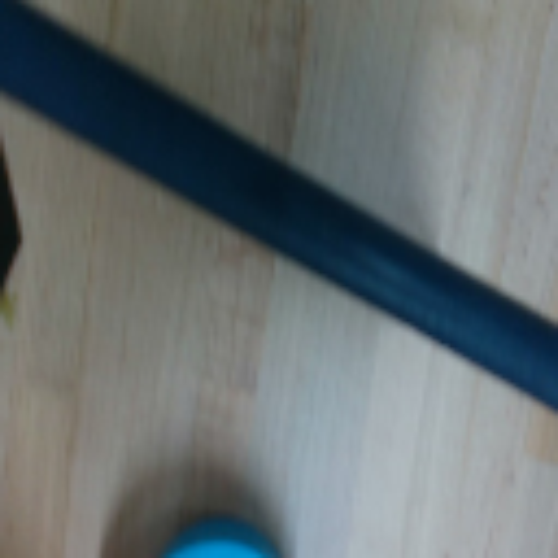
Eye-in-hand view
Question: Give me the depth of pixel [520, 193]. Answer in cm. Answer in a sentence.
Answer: The camera sees pixel [520, 193] at a depth of 33.5 cm.

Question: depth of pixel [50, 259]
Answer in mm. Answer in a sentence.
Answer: Measured from the camera, pixel [50, 259] is 332 mm away.

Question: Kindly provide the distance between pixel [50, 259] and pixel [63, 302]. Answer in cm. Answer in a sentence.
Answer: Taking depth into account, pixel [50, 259] and pixel [63, 302] are 2.1 cm apart.

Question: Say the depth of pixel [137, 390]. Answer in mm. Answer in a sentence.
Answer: The estimated depth of pixel [137, 390] from the camera is 341 mm.

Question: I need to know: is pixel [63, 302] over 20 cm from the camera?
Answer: yes

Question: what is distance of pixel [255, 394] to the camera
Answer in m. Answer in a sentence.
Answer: Pixel [255, 394] sits 0.339 m from the camera.

